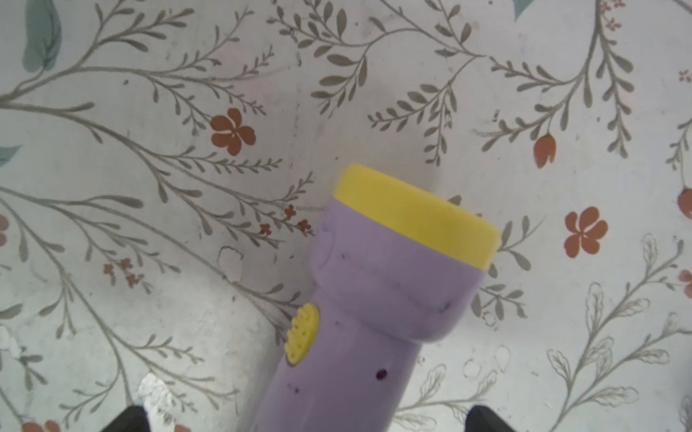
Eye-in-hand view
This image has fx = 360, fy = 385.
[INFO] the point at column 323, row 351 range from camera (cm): 9.4
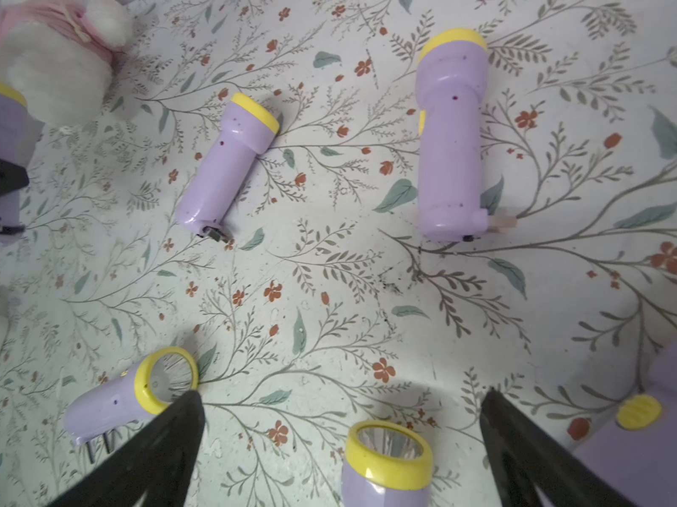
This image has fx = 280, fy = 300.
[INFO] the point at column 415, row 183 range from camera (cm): 20.8
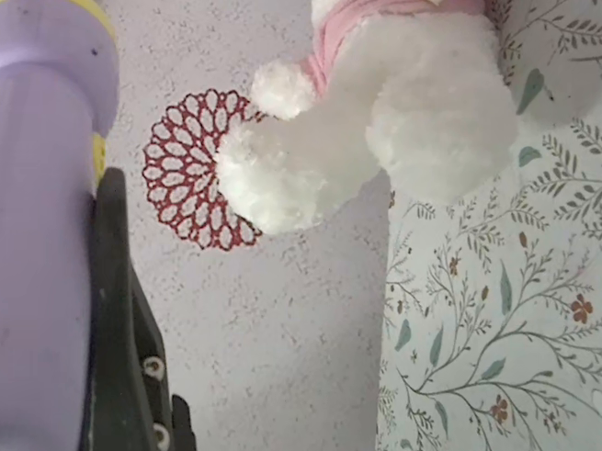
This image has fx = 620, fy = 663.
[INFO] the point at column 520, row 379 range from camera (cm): 42.0
